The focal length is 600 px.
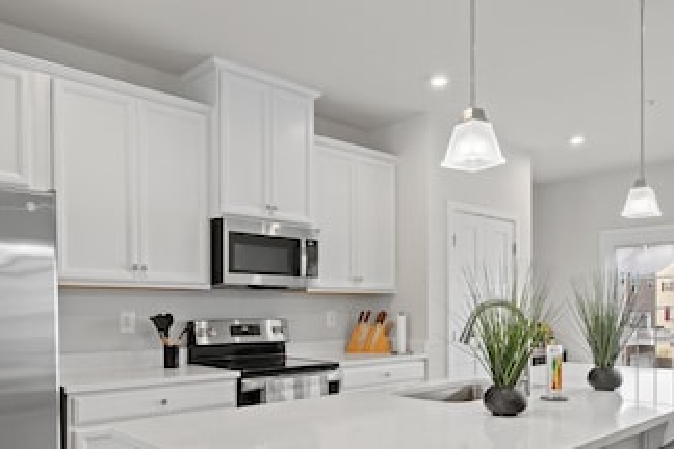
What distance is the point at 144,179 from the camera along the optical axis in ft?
11.1

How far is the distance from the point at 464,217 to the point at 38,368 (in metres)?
3.40

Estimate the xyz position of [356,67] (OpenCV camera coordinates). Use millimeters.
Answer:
(124, -930, 3824)

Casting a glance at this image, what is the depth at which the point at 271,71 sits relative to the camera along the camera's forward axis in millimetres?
3867

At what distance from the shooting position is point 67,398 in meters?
2.61

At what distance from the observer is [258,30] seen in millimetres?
3338

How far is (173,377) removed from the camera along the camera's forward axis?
9.74ft

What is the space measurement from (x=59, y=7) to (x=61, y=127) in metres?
0.57

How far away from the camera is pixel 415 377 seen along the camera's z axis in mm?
4263

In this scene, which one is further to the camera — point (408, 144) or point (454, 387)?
point (408, 144)

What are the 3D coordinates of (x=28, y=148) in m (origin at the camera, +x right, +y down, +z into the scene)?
(-1.49, -0.34, 2.99)

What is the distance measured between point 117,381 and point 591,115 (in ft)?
12.7

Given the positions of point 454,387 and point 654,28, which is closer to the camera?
point 454,387

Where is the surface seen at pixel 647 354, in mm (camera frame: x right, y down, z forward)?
(3192, 1350, 5919)

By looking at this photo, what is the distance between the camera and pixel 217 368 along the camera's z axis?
10.6 ft

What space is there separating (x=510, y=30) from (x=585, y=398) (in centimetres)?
198

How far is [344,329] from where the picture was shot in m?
4.66

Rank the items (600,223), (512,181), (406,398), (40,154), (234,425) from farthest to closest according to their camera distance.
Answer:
(600,223) > (512,181) > (40,154) > (406,398) > (234,425)

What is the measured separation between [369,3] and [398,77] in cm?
96

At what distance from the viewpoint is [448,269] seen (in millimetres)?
4642

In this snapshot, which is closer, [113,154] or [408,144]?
[113,154]

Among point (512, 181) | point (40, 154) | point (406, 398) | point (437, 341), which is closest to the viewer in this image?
point (406, 398)

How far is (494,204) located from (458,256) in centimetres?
70
